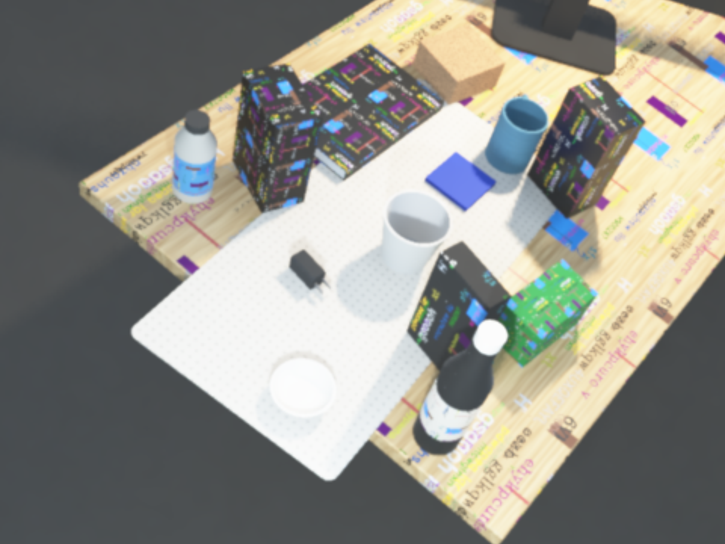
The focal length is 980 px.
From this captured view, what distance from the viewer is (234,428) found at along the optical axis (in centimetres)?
197.3

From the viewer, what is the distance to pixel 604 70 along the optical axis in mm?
1610

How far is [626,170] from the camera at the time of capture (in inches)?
58.95

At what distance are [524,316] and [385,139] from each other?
35.7cm

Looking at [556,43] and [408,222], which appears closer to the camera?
[408,222]

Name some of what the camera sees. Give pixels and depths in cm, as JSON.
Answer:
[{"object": "bottle", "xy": [194, 159], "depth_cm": 123.1}, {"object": "mug", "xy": [514, 142], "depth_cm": 138.8}, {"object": "box", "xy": [544, 312], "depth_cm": 121.4}, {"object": "bowl", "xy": [302, 387], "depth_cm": 116.6}]

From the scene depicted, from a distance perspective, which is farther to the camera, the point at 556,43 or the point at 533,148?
the point at 556,43

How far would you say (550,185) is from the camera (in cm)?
140.7

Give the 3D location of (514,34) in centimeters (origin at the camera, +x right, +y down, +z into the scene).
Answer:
(25.3, -39.5, 161.6)

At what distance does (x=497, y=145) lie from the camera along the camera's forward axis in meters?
1.41

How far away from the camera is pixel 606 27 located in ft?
5.50

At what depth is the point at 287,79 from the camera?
1.23 metres

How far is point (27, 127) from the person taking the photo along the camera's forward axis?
2.31 metres

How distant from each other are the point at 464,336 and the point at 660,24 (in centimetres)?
89.5

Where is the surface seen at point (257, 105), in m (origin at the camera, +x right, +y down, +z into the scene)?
(-0.125, -0.202, 1.209)

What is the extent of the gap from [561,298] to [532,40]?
570 mm

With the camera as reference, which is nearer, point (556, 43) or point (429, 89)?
point (429, 89)

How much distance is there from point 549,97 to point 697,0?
29.4 cm
